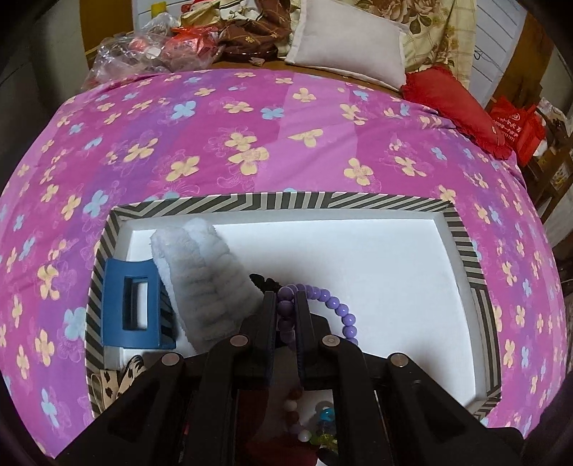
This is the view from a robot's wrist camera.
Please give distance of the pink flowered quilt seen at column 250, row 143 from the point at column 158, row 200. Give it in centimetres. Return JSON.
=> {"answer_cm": 14.0}
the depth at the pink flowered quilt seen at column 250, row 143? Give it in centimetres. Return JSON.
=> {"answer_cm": 24.6}
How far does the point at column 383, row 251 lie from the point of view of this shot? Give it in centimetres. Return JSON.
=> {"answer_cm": 18.8}
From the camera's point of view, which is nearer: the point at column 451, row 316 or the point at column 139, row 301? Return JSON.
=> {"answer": "point at column 139, row 301"}
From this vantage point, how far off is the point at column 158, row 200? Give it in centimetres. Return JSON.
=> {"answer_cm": 14.6}
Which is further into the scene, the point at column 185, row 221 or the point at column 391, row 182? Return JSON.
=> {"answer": "point at column 391, row 182"}
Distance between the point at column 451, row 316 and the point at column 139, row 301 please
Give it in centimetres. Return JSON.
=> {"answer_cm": 27.8}
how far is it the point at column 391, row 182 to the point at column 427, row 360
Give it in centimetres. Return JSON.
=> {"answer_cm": 20.1}
